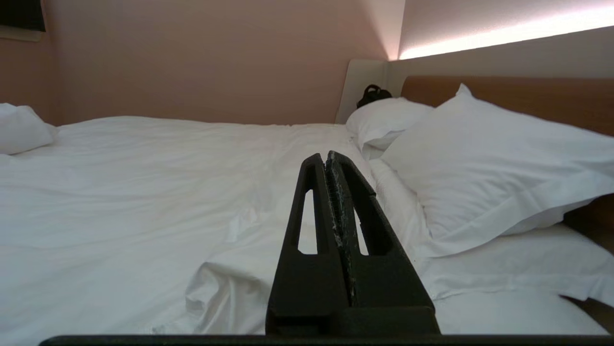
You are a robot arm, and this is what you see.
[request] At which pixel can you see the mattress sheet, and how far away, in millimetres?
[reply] x=508, y=313, 576 millimeters
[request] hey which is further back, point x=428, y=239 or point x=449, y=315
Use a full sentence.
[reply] Looking at point x=428, y=239 and point x=449, y=315, the one further back is point x=428, y=239.
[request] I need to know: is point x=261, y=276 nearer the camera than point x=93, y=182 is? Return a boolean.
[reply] True
